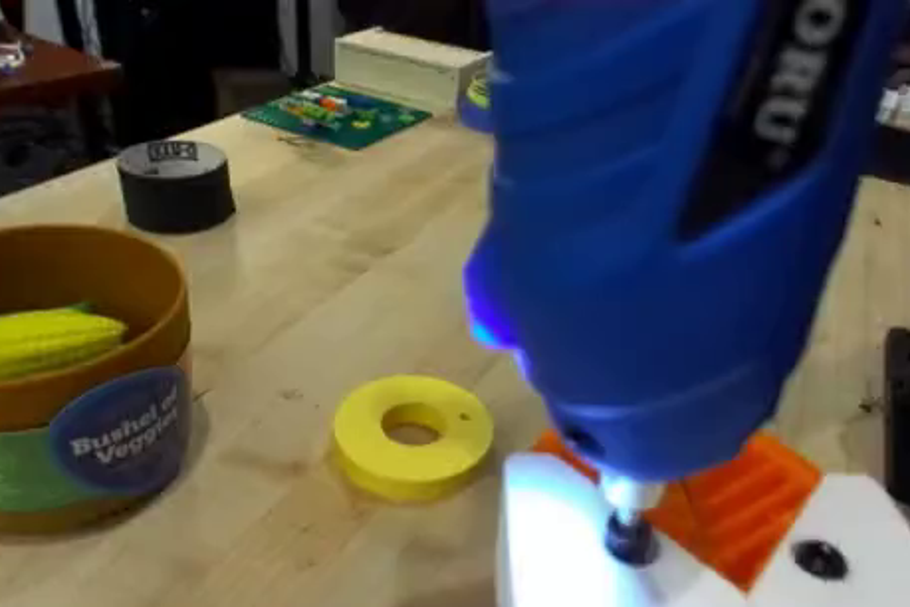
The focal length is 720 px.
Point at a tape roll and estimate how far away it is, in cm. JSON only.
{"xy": [177, 183], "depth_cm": 56.4}
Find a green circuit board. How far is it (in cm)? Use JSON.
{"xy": [336, 114], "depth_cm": 85.5}
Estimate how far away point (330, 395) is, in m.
0.440
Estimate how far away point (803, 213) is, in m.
0.100
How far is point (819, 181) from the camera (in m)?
0.097
